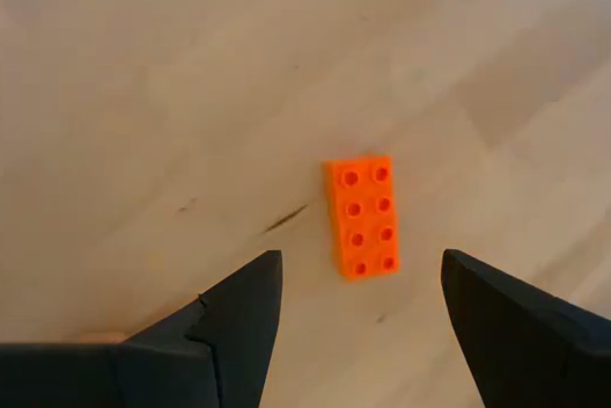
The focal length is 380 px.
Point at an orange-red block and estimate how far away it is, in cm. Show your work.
Pixel: (358, 177)
Opposite edges: (357, 160), (367, 276)
Apparent size = √((367 − 357)² + (276 − 160)²) = 116 px
Real size ≈ 6.9 cm
Distance from the camera = focal length × real size / apparent size = 380 × 6.9 / 116 = 22.6 cm
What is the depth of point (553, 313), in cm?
6.7
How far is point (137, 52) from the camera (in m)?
0.188
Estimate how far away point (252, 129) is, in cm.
21.4
